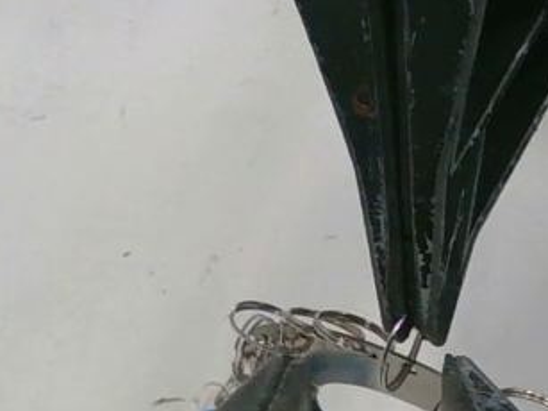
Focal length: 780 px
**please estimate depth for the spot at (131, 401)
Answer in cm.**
around 42.4 cm

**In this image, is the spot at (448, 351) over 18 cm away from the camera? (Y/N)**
Y

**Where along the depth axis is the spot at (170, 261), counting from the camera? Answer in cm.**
around 47.3 cm

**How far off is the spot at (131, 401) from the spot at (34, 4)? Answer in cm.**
around 38.3 cm

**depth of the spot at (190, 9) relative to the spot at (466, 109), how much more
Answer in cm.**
around 44.6 cm

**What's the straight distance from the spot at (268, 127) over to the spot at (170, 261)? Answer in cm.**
around 11.0 cm

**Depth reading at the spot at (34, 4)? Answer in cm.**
around 67.5 cm

